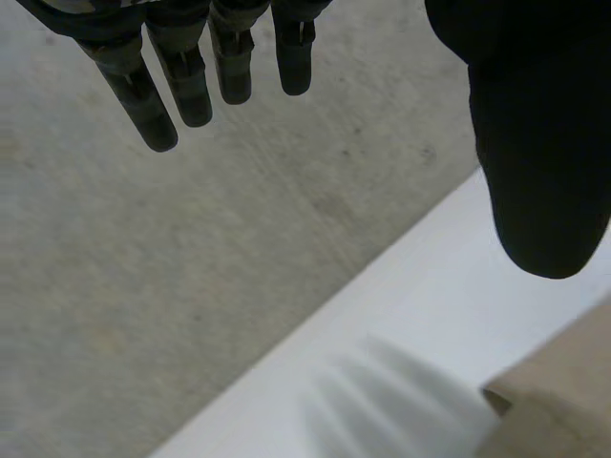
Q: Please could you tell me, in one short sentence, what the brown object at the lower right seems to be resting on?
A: It seems to be resting on a smooth white surface.
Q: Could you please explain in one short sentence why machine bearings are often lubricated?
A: Lubrication reduces friction and wear between the moving parts.
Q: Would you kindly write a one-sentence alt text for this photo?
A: A black robotic hand reaches into view above a white surface, with a brown object in the lower right corner and a grey background.
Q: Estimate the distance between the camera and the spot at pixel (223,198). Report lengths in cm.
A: 50.8 cm
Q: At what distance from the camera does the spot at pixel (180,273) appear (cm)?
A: 49.1 cm
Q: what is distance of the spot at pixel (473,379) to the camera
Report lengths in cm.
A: 23.3 cm
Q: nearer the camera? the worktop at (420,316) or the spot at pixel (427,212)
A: The worktop at (420,316)
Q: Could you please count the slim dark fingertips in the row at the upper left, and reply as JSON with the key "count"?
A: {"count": 4}
